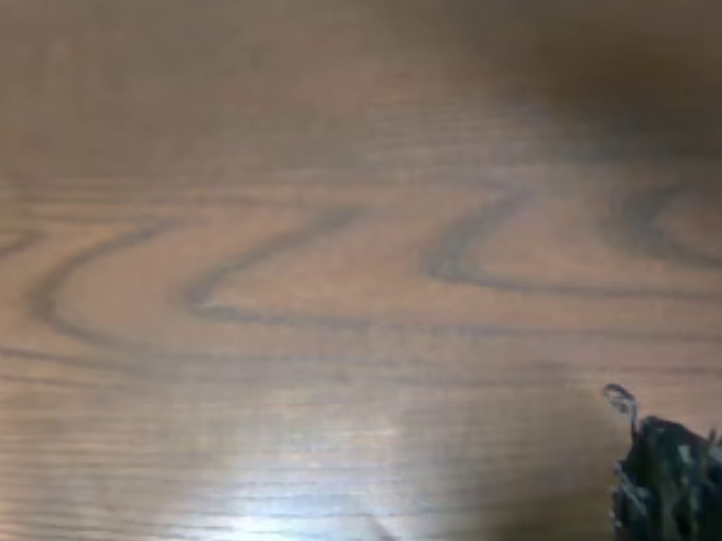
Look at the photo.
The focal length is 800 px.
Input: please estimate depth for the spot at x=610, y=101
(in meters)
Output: roughly 0.441 metres
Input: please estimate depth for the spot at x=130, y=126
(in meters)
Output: roughly 0.472 metres
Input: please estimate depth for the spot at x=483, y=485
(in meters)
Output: roughly 0.417 metres
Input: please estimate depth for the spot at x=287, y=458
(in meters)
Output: roughly 0.429 metres
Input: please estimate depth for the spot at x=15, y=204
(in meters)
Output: roughly 0.473 metres
